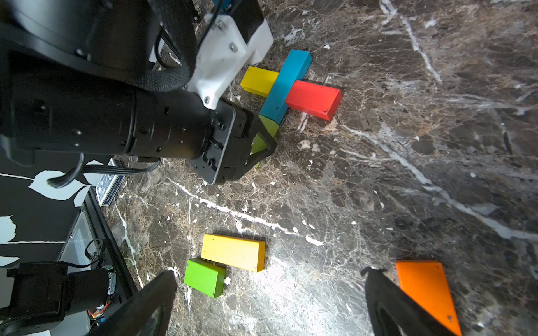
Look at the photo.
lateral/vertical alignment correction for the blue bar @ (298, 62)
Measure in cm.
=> 3.8 centimetres right / 9.8 centimetres up
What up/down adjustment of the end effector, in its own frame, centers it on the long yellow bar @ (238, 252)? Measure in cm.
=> 9.2 centimetres down
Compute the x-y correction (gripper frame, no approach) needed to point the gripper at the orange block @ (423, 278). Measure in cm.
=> 11.6 centimetres right / 4.0 centimetres down
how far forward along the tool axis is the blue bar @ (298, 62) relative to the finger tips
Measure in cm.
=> around 21.0 centimetres
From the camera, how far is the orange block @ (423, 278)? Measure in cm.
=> around 14.0 centimetres
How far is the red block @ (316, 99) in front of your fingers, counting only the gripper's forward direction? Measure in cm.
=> around 16.4 centimetres
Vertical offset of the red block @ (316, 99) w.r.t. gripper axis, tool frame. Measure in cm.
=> 6.1 centimetres up
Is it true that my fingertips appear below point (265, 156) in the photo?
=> yes
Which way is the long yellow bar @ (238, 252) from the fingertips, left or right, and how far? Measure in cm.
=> 3.5 centimetres left
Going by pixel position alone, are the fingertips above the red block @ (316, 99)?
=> no
